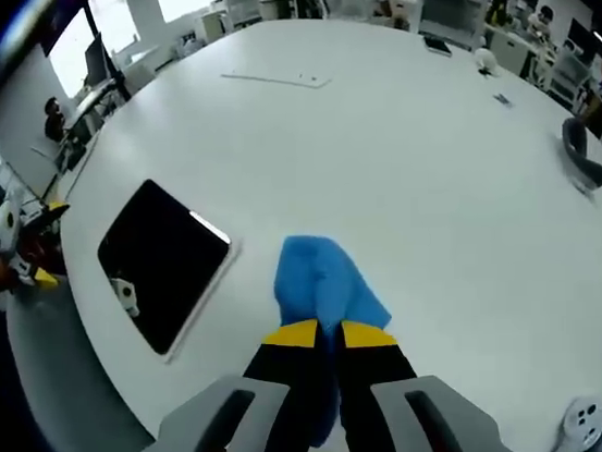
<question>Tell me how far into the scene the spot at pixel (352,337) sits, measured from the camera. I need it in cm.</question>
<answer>Around 9.2 cm.</answer>
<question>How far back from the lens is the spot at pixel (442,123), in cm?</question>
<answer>Around 28.9 cm.</answer>
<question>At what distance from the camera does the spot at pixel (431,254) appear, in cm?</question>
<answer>Around 20.2 cm.</answer>
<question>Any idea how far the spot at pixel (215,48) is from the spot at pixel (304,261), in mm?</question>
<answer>Around 963 mm.</answer>
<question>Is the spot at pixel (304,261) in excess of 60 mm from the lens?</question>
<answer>Yes.</answer>
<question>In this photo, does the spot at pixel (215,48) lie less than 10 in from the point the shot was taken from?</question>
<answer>No.</answer>
